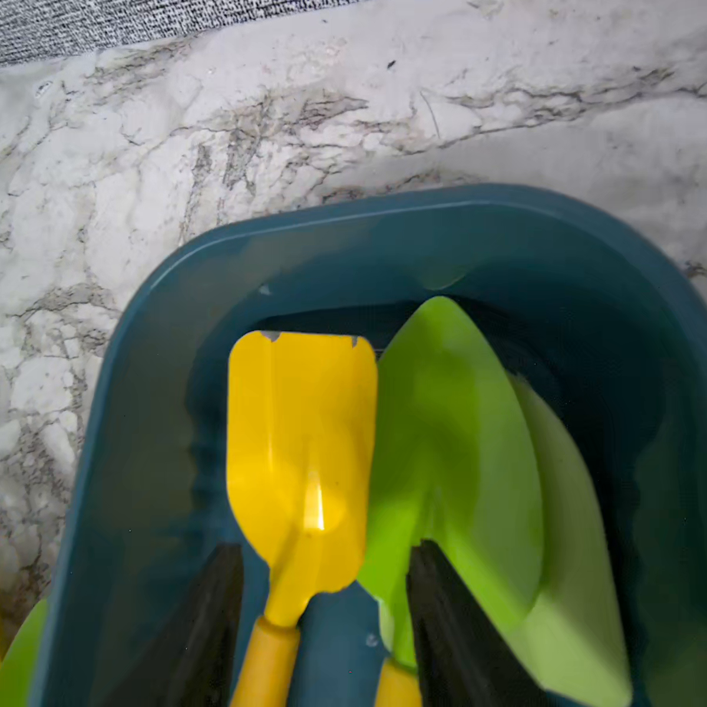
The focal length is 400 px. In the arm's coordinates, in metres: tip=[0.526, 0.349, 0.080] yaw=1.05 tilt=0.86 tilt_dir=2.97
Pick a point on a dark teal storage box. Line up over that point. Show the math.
Dark teal storage box: pixel (289, 258)
Spot straight below the gripper: (352, 556)
Gap right in the image ≈ -0.015 m
Gap up in the image ≈ 0.085 m
Image right, in the arm's axes = (cos(yaw), sin(yaw)) = (cos(1.05), sin(1.05)) = (0.498, 0.867)
Image up, in the arm's axes = (-sin(yaw), cos(yaw)) = (-0.867, 0.498)
Move = gap right * image right + gap up * image up = -0.015 * (0.498, 0.867) + 0.085 * (-0.867, 0.498) = (-0.081, 0.029) m
New position = tip + move = (0.526, 0.349) + (-0.081, 0.029) = (0.445, 0.378) m
Distance to move = sqrt((-0.081)^2 + 0.029^2) = 0.086 m
Already lined up (within 0.02 m)? 0.086 >= 0.02, so no
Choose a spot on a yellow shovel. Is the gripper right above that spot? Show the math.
Yellow shovel: pixel (301, 379)
Spot straight below the gripper: (352, 556)
Gap right in the image ≈ -0.007 m
Gap up in the image ≈ 0.044 m
Image right, in the arm's axes = (cos(yaw), sin(yaw)) = (cos(1.05), sin(1.05)) = (0.498, 0.867)
Image up, in the arm's axes = (-sin(yaw), cos(yaw)) = (-0.867, 0.498)
Move = gap right * image right + gap up * image up = -0.007 * (0.498, 0.867) + 0.044 * (-0.867, 0.498) = (-0.042, 0.016) m
New position = tip + move = (0.526, 0.349) + (-0.042, 0.016) = (0.484, 0.365) m
Distance to move = sqrt((-0.042)^2 + 0.016^2) = 0.045 m
Lined up (within 0.02 m)? 0.045 >= 0.02, so no
